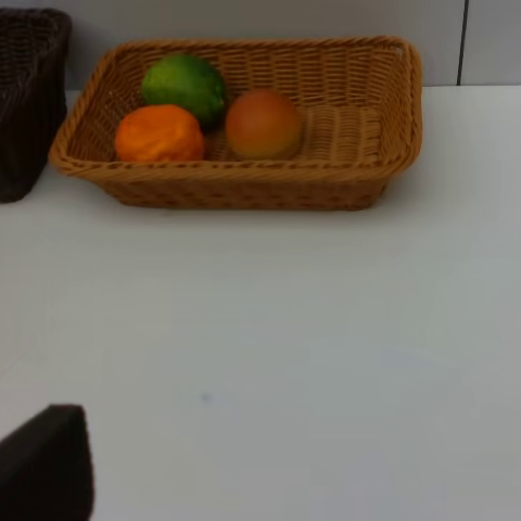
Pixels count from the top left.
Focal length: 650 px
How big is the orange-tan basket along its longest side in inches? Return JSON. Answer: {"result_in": 11.5}
